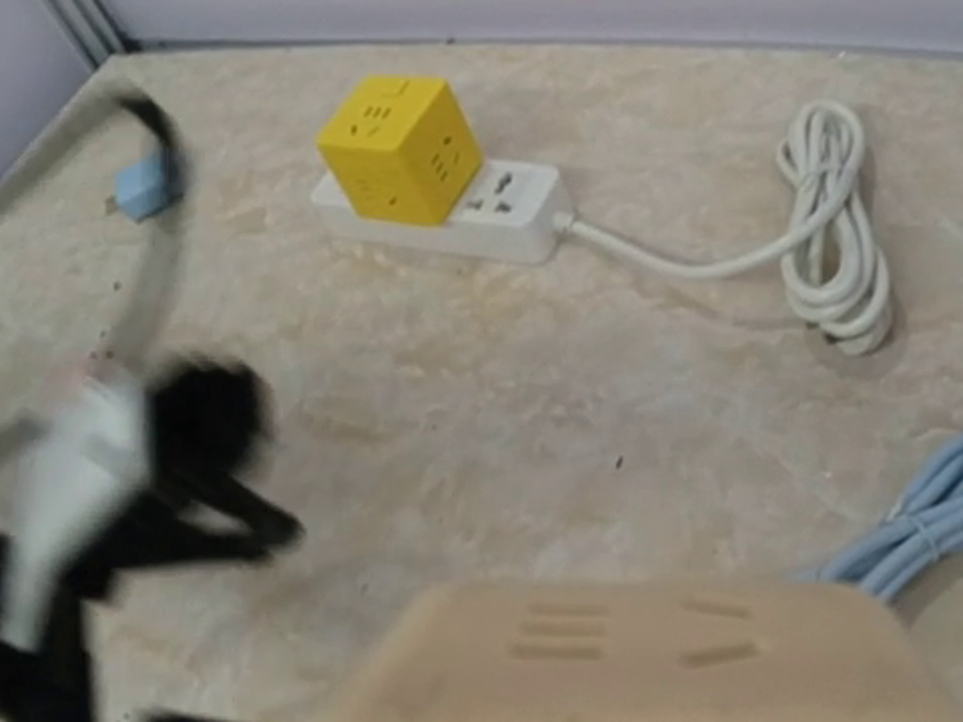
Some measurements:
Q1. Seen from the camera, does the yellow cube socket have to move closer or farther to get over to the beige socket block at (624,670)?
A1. Closer

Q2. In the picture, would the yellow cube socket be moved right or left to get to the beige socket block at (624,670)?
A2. Right

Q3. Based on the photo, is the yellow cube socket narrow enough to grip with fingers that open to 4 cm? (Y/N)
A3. N

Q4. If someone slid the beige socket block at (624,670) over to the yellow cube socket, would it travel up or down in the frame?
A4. Up

